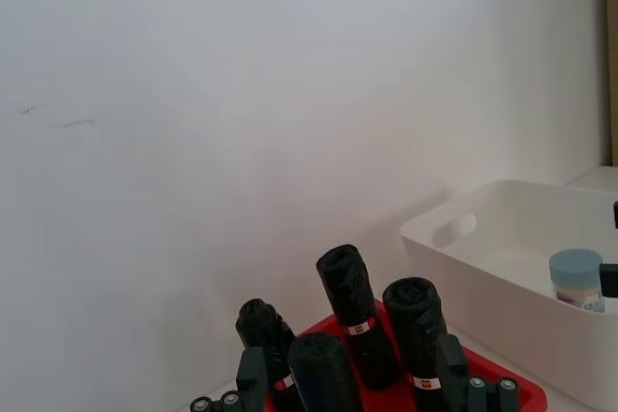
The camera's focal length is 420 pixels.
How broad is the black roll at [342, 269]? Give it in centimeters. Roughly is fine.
4 cm.
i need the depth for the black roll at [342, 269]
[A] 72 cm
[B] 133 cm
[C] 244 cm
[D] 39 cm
[D] 39 cm
